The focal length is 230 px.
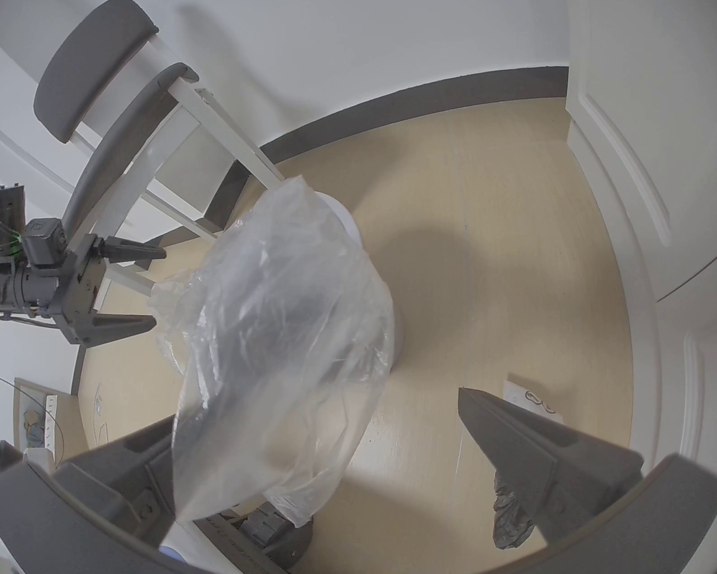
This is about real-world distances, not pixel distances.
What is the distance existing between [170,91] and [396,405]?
553 mm

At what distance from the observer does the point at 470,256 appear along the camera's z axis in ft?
1.25

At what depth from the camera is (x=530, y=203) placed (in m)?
0.36

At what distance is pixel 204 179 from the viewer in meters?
0.70

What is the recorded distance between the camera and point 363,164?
0.59m

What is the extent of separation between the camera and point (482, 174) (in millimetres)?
426

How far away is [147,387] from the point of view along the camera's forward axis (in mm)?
671

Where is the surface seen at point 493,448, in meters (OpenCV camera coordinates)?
(0.048, 0.058, 0.068)

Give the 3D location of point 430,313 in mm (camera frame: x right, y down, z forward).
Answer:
(117, 44, 376)

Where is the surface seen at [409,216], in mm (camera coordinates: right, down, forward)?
(105, -142, 462)

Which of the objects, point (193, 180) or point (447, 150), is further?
point (193, 180)

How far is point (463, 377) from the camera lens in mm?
319

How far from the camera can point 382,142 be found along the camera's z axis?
0.59 meters

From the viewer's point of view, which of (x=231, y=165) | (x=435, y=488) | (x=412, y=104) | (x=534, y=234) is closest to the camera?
(x=435, y=488)

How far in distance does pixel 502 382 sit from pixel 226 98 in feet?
3.29

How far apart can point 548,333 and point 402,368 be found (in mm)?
227

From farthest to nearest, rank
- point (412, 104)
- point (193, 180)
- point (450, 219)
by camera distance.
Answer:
point (193, 180)
point (412, 104)
point (450, 219)

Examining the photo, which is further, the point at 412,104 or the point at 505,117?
the point at 412,104

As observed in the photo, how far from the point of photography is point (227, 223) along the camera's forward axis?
795 millimetres

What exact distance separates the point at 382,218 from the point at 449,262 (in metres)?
0.18

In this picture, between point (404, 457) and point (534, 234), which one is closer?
point (404, 457)

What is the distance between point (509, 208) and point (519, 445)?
0.44m

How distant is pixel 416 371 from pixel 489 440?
0.29 metres
